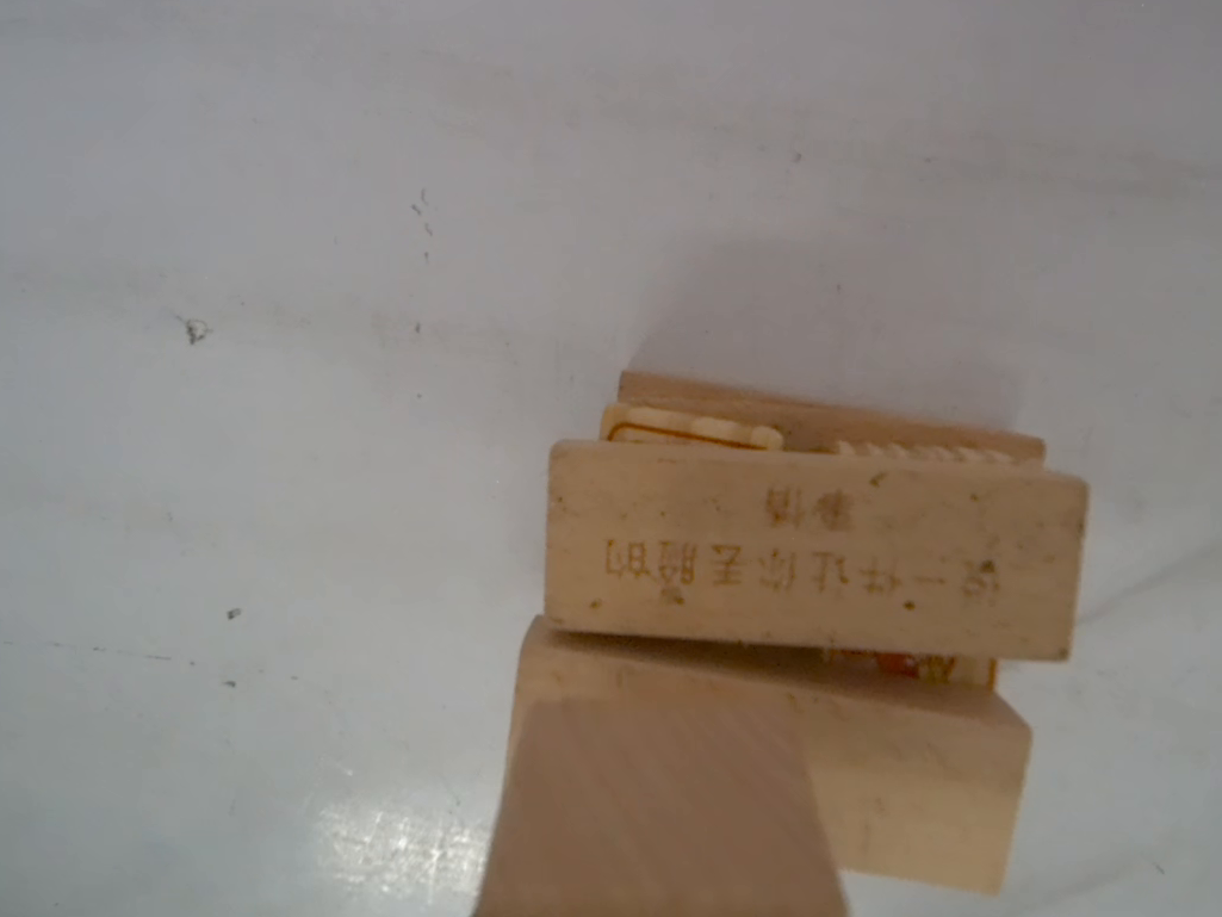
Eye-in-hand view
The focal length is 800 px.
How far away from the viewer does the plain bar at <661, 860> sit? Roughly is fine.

It's 7 centimetres away.

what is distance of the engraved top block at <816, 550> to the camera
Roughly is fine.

That's 11 centimetres.

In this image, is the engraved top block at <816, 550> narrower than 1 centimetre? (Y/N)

N

